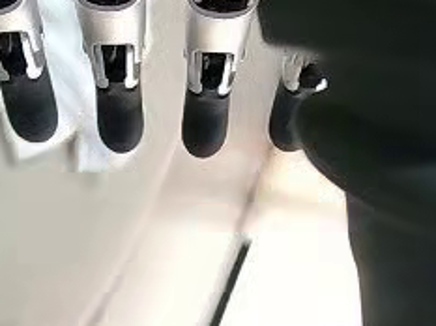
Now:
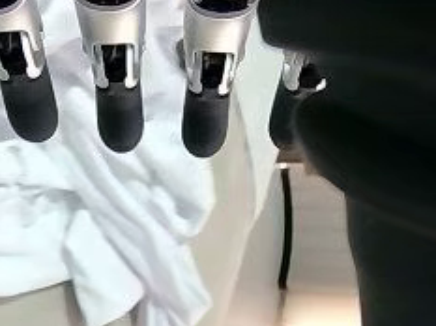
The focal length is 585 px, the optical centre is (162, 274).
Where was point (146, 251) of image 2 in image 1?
[71, 88]
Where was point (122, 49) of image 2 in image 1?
on the gripper
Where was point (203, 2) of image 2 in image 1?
on the gripper
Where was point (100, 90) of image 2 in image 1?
on the gripper
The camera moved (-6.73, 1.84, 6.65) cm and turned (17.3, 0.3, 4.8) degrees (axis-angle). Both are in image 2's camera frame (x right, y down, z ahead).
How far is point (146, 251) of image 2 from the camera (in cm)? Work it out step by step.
Same point in image 1: (71, 88)
Lens distortion: small
With the camera's turn undone = (71, 88) rotated by (-17.3, -0.3, -4.8) degrees = (65, 278)
Parallax in x = 65 - 146 = -81 px
Pixels from centre = 65 - 162 = -97 px
Depth = (focal length · move right - pixels from centre · move ahead) / parallax = (585 · (-6.73) - (-97) · 6.65) / (-81) = (-3937.05 - (-645.05)) / (-81) = -3292 / (-81) = 40.6 cm
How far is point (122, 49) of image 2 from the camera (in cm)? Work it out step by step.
Same point in image 1: it moves with the camera, so can't triangulate
Depth ≈ 14.3 cm
